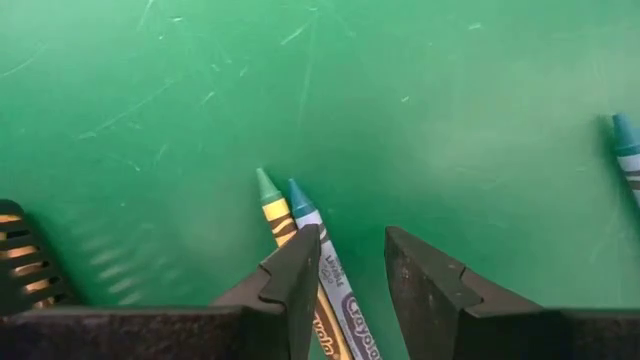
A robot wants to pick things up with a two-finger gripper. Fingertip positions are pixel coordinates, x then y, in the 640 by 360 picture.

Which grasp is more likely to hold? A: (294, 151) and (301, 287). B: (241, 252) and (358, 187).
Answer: B

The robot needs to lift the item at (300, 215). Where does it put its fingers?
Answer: [[224, 239], [357, 167]]

